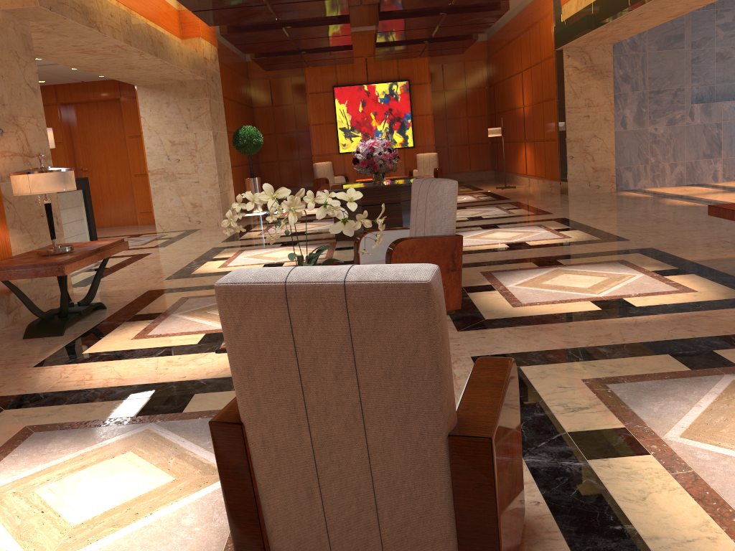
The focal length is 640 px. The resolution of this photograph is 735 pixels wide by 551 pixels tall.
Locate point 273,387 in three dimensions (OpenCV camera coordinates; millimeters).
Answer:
(-229, 334, 1552)

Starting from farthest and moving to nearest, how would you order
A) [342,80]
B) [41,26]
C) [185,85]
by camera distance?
[342,80] → [185,85] → [41,26]

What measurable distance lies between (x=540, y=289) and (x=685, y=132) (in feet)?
29.1

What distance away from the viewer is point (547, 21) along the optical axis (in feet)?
40.8

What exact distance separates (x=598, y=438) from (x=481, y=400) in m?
1.23

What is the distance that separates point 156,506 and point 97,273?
12.1 feet

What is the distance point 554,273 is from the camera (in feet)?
18.4

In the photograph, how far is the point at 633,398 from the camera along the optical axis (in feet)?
9.53

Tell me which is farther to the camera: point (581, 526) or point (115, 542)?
point (115, 542)

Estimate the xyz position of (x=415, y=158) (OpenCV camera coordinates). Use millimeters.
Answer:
(1272, -2414, 16701)

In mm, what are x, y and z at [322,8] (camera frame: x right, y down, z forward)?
(-651, -3511, 9231)

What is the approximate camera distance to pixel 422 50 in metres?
14.5

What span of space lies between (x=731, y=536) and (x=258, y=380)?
4.89ft

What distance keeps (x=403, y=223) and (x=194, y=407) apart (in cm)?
552

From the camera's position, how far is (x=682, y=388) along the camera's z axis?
297 cm

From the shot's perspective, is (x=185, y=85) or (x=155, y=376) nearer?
(x=155, y=376)

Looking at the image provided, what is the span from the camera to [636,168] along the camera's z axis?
12.2 metres

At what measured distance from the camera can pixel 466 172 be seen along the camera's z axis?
18978 mm

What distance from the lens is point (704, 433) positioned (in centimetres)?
252

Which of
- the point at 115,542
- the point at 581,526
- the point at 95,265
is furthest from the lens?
the point at 95,265

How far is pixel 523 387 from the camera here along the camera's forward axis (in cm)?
314

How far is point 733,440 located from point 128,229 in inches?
485

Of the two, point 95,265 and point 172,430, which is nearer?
point 172,430
